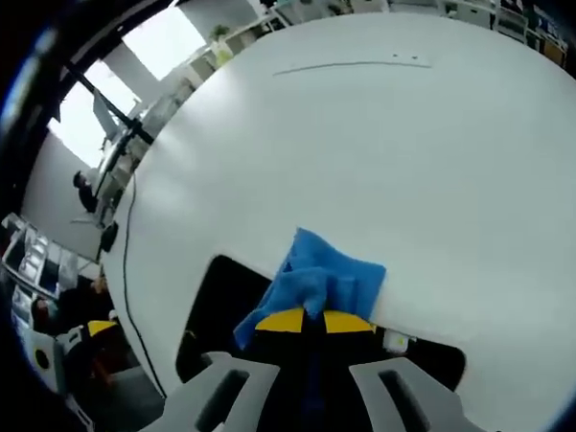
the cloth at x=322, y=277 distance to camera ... 10.8 centimetres
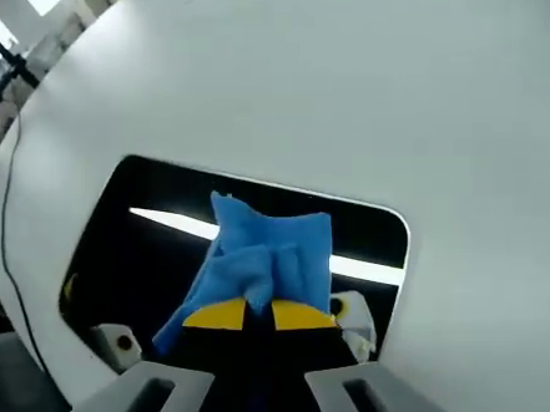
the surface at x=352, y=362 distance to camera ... 6.9 centimetres
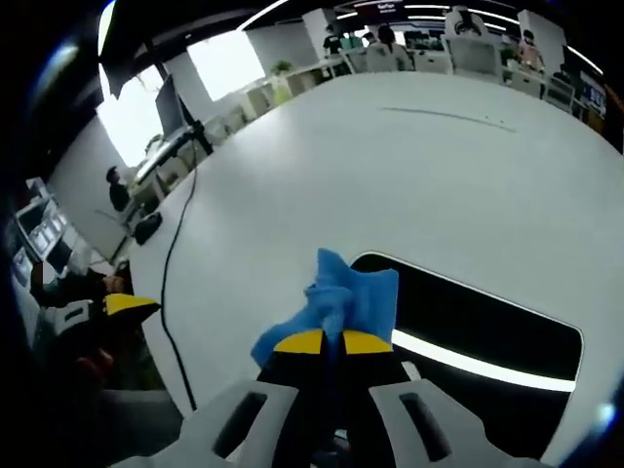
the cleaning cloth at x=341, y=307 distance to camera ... 10.5 centimetres
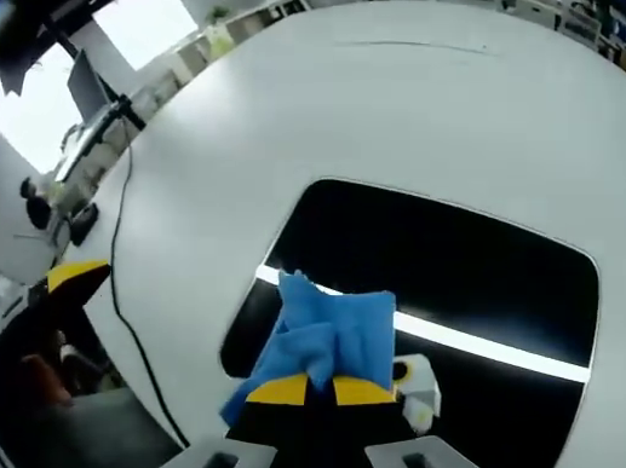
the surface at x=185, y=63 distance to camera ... 309.9 centimetres
